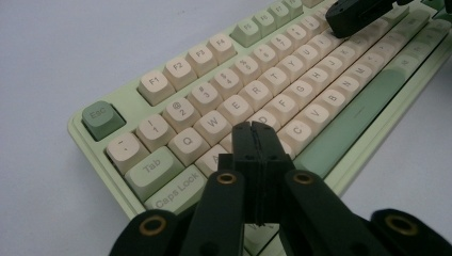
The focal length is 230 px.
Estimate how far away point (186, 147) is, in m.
0.129
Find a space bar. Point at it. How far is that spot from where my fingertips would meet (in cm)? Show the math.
Where the fingertips would meet: pixel (245, 143), depth ≈ 11.4 cm
Space bar: pixel (319, 157), depth ≈ 13.1 cm
Forward = object depth - fingertip depth = 13.1 - 11.4 = 1.7 cm
Right of the fingertips ≈ 4.3 cm
Down from the fingertips ≈ 0.9 cm
Distance = √(forward² + right² + down²) = √(1.7² + 4.3² + 0.9²) = 4.7 cm
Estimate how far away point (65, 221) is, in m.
0.136
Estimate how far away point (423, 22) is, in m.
0.205
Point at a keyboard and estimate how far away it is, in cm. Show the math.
Position in the image: (329, 88)
Opposite edges: (68, 125), (426, 84)
Span in the image = √((426 - 68)² + (125 - 84)²) = 360 px
Real span ≈ 25.0 cm
Distance from the camera = focal length · real span / span in the image = 230 · 25.0 / 360 = 16.0 cm
